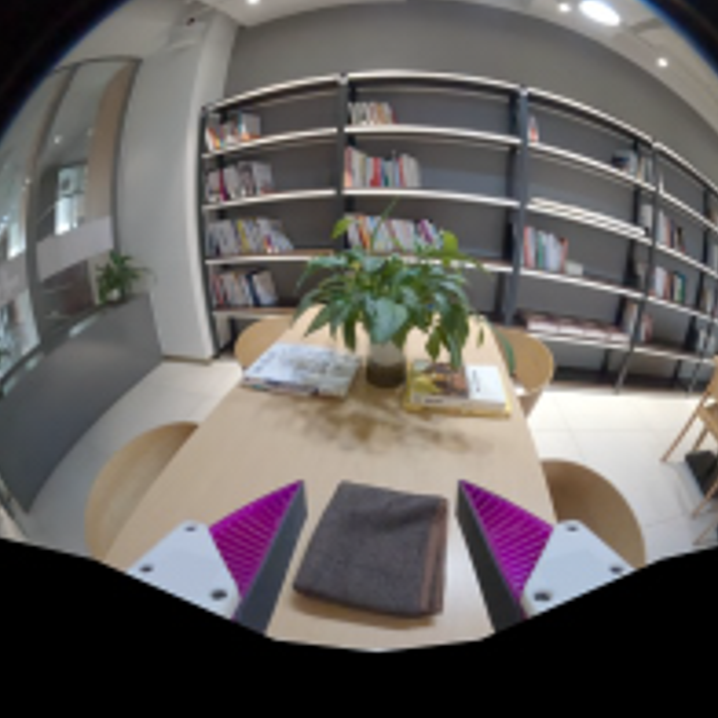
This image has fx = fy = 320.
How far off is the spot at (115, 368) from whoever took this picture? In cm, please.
187.8
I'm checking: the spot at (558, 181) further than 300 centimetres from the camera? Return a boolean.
False
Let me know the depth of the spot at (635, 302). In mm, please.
1659
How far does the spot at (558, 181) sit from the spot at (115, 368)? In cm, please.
339.9
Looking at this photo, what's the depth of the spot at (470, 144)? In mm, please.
1601
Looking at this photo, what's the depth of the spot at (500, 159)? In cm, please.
162.1
